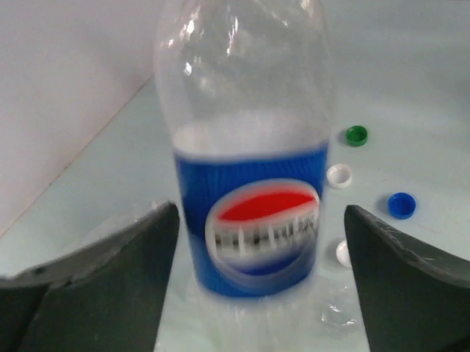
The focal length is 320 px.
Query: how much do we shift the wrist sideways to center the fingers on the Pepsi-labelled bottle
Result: Right 0.003 m
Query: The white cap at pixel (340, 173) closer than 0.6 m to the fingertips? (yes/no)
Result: Yes
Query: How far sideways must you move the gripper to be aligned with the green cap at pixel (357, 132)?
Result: Right 0.131 m
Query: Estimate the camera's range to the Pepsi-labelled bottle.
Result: 0.120 m
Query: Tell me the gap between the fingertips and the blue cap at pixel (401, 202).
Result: 0.278 m
